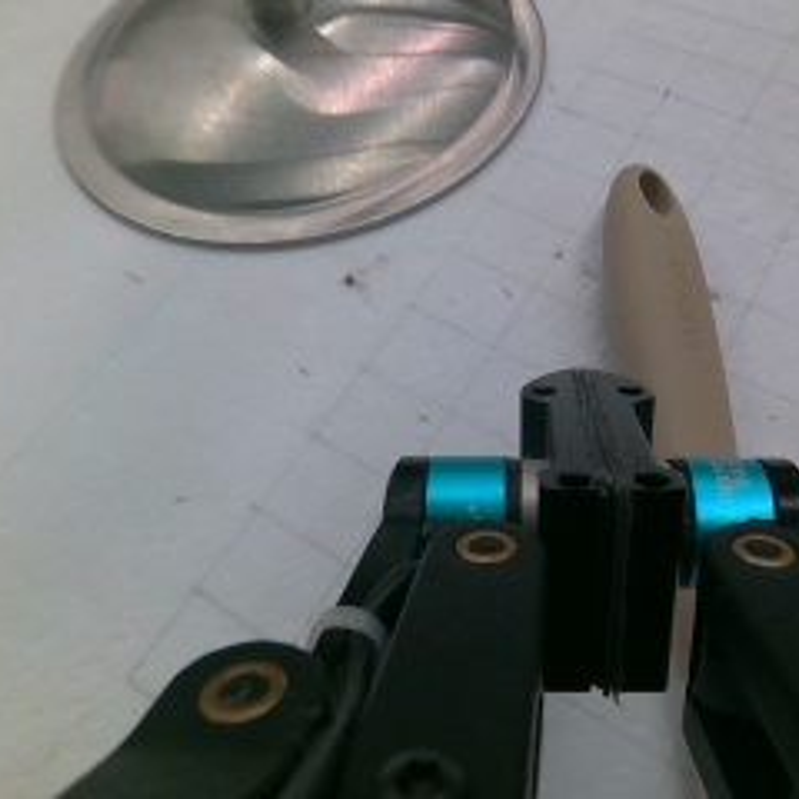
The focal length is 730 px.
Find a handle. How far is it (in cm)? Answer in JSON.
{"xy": [657, 297], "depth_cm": 15.4}
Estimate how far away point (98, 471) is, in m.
0.160
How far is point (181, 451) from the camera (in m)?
0.161
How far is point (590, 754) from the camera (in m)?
0.129
